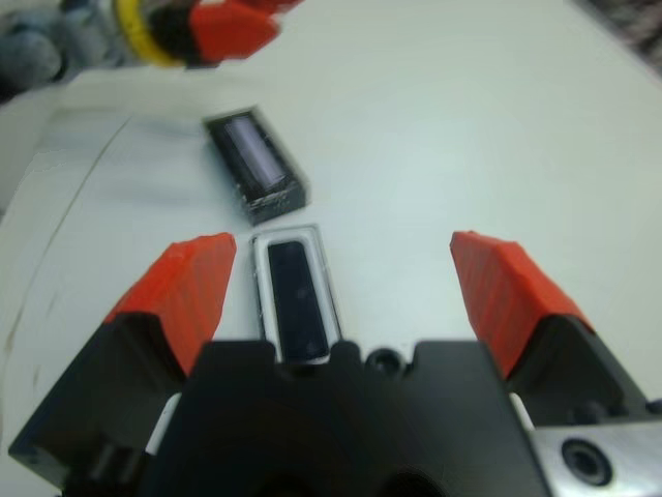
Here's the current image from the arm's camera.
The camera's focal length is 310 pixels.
Operator: Now find how far the spot at pixel [303, 162] is from the spot at pixel [541, 221]. Give it in metres.
Robot: The distance from the spot at pixel [541, 221] to the spot at pixel [303, 162] is 0.22 m.
Operator: i need the depth for the spot at pixel [513, 61]
Give it in metres.
Robot: The spot at pixel [513, 61] lies at roughly 0.42 m from the camera.
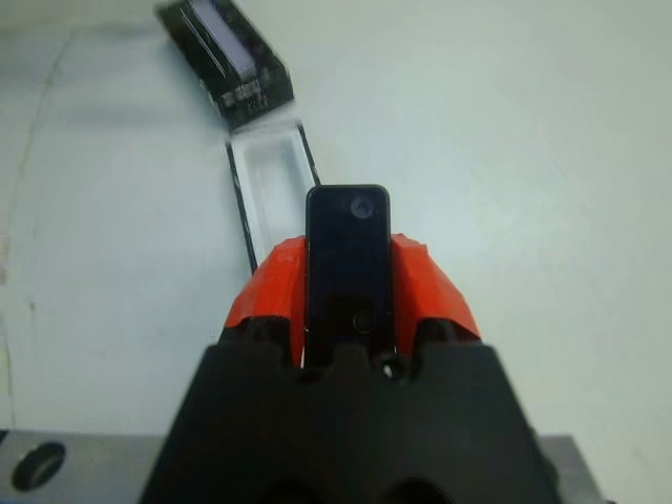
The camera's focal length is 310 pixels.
Operator: Now find how far the spot at pixel [69, 307] is from the spot at pixel [369, 44]. Give it in metres.
Robot: The distance from the spot at pixel [369, 44] to the spot at pixel [69, 307] is 0.27 m.
Operator: i need the depth for the spot at pixel [369, 44]
Give it in metres.
Robot: The spot at pixel [369, 44] lies at roughly 0.23 m from the camera.
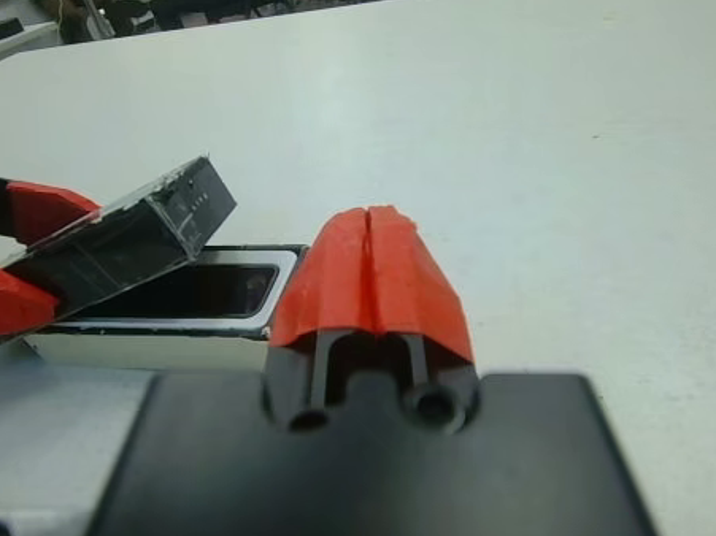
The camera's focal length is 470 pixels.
Operator: Now find how far the spot at pixel [99, 268] is from the spot at pixel [137, 178]. Give it in metres.
Robot: The distance from the spot at pixel [137, 178] to the spot at pixel [99, 268] is 0.17 m.
Operator: i need the depth for the spot at pixel [680, 370]
Give it in metres.
Robot: The spot at pixel [680, 370] lies at roughly 0.14 m from the camera.
